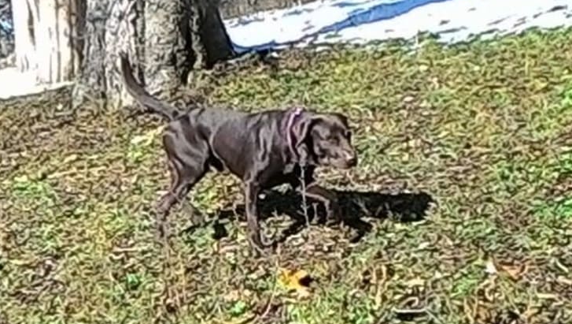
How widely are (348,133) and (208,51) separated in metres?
4.04

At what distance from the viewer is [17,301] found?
5.83 m

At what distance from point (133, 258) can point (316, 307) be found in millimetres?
1358

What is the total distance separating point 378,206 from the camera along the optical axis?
6.29 metres

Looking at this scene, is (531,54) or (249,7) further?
(249,7)

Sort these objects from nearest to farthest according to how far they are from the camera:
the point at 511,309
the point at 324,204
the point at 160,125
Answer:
the point at 511,309, the point at 324,204, the point at 160,125

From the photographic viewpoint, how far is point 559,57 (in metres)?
8.38

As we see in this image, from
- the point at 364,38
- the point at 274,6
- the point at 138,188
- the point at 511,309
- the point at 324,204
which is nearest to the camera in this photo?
the point at 511,309

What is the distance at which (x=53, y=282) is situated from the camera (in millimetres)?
5983

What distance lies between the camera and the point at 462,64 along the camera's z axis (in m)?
8.82

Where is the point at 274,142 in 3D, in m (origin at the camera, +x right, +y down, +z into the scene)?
(-0.05, -0.09, 5.71)

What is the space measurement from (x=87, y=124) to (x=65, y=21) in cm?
290

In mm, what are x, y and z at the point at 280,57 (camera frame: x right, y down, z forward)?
(-46, -881, 10056)

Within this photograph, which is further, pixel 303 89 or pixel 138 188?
pixel 303 89

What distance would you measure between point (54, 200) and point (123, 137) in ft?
4.04

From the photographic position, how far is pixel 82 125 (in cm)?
894

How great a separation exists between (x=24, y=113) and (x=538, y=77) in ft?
13.7

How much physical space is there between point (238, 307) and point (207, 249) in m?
0.82

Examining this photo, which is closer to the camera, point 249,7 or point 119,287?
point 119,287

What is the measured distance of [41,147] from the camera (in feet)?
28.2

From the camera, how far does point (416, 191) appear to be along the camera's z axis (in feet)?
21.1

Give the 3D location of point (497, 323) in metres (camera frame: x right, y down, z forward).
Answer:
(0.85, 0.65, 4.79)

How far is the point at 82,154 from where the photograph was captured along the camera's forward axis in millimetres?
8222
